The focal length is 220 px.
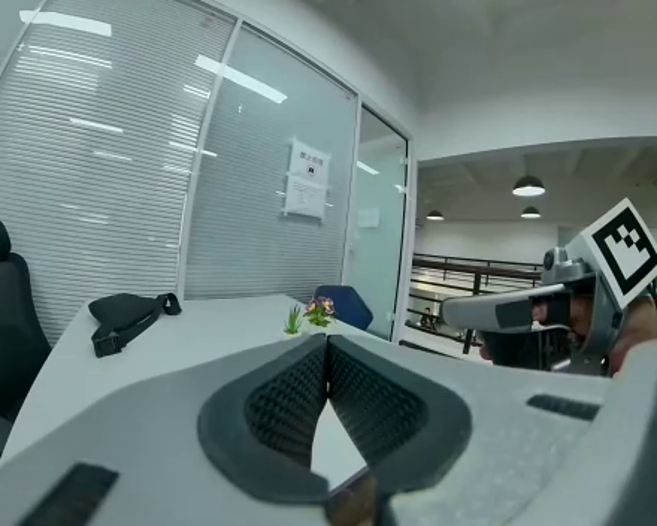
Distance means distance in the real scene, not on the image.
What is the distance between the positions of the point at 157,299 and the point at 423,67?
3.62 m

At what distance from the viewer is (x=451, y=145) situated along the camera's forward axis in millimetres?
2031

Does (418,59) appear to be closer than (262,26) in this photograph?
No

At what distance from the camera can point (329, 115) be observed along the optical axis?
138.8 centimetres

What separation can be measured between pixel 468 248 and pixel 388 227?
3.22m

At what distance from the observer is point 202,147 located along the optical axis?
34.84 inches

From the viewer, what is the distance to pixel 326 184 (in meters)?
1.44

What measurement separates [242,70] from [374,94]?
1289 millimetres

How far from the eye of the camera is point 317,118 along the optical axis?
132.0 cm

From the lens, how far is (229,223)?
106.7 cm

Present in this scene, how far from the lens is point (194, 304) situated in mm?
936

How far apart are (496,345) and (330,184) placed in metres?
1.46

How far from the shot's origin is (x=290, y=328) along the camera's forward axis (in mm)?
714

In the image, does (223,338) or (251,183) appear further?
(251,183)

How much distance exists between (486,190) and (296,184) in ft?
14.40

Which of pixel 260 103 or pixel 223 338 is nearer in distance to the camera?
pixel 223 338

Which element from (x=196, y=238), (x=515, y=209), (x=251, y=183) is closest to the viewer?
(x=196, y=238)

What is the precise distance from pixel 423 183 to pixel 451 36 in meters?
2.80

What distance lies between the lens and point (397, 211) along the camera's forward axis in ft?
7.29

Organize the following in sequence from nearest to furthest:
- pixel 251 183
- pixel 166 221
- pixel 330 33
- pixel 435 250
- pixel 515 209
pixel 166 221 < pixel 251 183 < pixel 330 33 < pixel 515 209 < pixel 435 250

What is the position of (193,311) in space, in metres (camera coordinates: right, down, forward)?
(-0.550, 0.214, 0.846)

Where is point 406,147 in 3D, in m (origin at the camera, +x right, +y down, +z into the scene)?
(0.886, -1.263, 2.215)

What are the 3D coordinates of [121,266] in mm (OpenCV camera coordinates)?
(-866, 47, 751)
